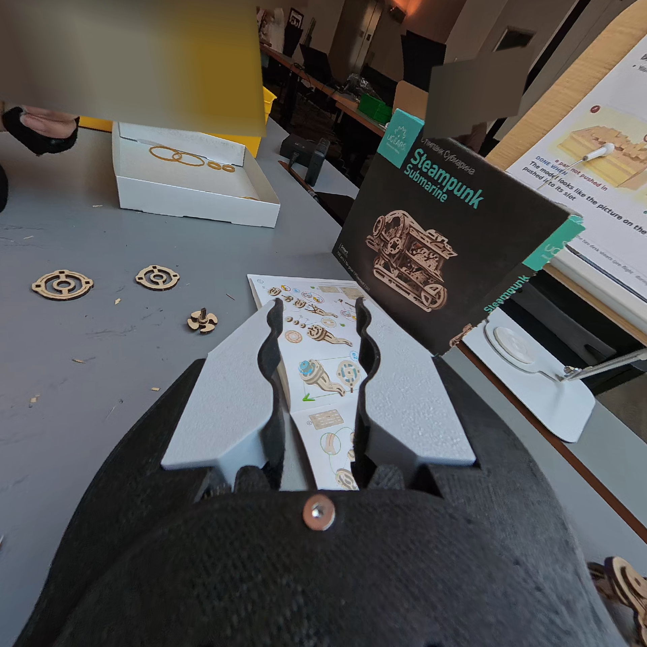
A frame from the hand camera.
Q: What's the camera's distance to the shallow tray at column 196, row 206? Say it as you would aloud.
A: thirty centimetres
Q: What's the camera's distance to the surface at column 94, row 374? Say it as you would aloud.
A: seventeen centimetres
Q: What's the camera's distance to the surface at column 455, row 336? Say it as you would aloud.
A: twenty-six centimetres
